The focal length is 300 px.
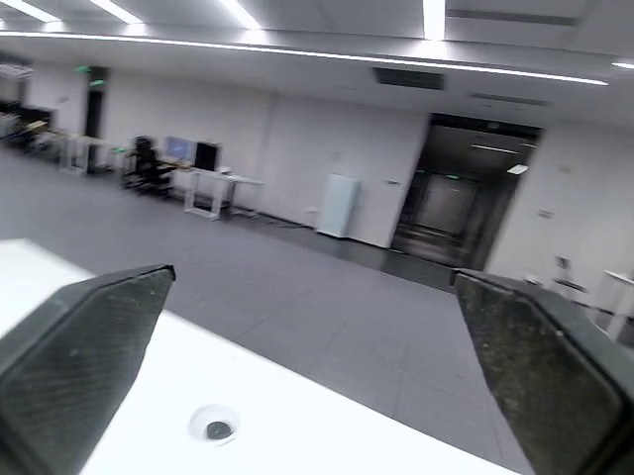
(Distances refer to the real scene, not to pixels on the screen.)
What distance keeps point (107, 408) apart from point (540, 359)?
0.093 m

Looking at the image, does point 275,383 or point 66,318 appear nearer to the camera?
point 66,318

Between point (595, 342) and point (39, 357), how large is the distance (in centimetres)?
9.7

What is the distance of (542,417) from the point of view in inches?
2.39

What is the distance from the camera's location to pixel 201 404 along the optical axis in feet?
1.166

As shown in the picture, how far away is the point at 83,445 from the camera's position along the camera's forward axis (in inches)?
2.33

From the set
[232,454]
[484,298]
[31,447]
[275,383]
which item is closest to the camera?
[31,447]

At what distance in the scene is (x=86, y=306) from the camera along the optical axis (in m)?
0.061

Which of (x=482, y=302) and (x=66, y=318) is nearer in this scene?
(x=66, y=318)

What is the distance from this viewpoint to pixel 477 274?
8.3 centimetres

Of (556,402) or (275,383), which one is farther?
(275,383)

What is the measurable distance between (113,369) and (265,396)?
356 mm

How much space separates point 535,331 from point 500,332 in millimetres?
11

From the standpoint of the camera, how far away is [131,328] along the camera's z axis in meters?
0.074

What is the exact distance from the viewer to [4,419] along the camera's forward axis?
0.044 meters

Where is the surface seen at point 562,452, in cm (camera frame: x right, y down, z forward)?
(4.6, 3.7, 5.5)

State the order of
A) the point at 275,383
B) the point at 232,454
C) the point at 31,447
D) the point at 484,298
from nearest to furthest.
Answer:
1. the point at 31,447
2. the point at 484,298
3. the point at 232,454
4. the point at 275,383

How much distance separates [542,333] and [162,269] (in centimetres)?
9.5

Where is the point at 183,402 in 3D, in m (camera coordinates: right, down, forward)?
(-0.153, 0.173, 0.352)

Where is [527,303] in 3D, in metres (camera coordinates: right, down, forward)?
(0.046, 0.010, 0.065)

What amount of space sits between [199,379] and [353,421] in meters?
0.205

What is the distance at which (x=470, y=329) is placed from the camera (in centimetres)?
8.5

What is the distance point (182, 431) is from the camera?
1.032 feet
